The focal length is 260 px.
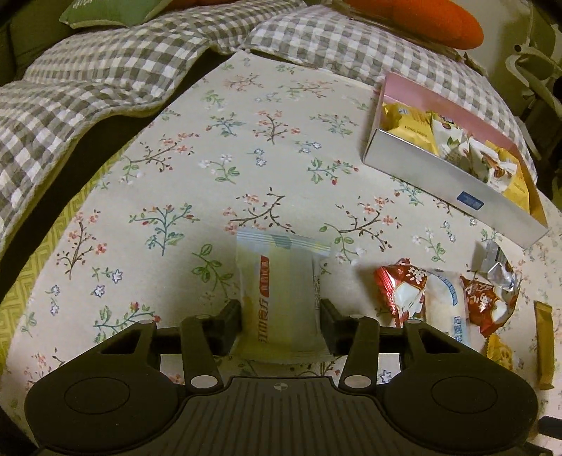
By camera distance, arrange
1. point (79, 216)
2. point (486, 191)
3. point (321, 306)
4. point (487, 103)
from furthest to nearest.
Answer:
point (487, 103), point (486, 191), point (79, 216), point (321, 306)

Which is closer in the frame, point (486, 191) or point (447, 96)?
point (486, 191)

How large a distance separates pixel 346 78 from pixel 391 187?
0.763 feet

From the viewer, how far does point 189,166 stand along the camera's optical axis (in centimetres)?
21.9

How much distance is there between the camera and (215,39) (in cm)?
30.5

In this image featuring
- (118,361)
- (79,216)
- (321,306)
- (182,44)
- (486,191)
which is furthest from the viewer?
(182,44)

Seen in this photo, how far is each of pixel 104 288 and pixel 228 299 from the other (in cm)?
9.4

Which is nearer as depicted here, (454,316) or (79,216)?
(454,316)

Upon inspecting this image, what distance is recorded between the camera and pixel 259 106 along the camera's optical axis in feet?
0.91

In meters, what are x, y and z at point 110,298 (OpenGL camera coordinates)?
(-0.121, -0.040, -0.153)

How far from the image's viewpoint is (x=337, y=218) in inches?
8.40

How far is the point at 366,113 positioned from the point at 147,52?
0.987 feet

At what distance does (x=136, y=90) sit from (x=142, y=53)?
0.06 metres

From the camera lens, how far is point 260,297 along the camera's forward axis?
0.449 feet

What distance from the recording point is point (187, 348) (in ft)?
0.25

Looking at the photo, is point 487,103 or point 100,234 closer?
point 100,234

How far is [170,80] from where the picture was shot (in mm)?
250

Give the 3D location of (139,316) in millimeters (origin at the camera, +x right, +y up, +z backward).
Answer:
(-95, -50, -152)

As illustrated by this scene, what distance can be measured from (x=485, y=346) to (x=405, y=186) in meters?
0.18

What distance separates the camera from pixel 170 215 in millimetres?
192

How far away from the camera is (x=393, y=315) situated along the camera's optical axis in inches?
5.80

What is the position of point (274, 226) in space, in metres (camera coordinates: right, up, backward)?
(-0.006, 0.012, -0.201)

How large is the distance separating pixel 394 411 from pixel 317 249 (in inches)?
4.51
